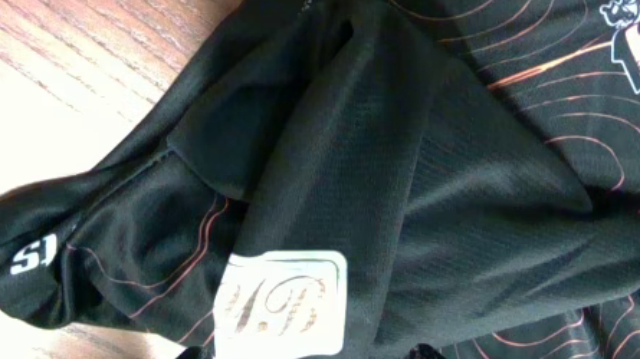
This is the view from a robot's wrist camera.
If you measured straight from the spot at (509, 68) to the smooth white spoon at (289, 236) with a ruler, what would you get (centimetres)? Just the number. can't see any smooth white spoon
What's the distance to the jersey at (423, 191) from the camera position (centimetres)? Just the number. 16.6
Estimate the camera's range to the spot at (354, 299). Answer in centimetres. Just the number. 14.3
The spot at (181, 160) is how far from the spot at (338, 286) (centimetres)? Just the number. 6.5
